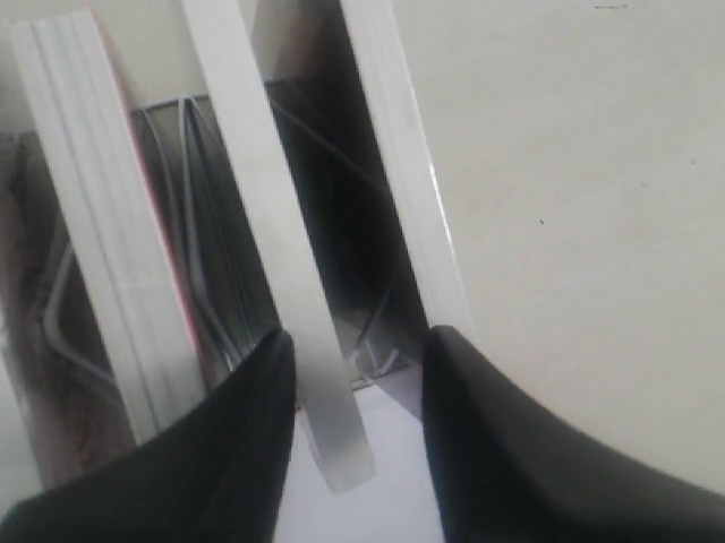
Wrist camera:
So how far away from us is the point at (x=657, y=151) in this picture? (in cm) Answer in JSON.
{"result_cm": 36.7}
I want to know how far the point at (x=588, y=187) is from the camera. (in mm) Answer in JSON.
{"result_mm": 360}
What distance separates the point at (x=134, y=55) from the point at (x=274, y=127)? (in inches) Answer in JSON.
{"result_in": 9.3}
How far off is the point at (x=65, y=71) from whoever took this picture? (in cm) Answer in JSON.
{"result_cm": 11.3}
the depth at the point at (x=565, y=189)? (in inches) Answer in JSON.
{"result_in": 14.1}
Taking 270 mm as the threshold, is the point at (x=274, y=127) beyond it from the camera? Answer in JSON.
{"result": false}
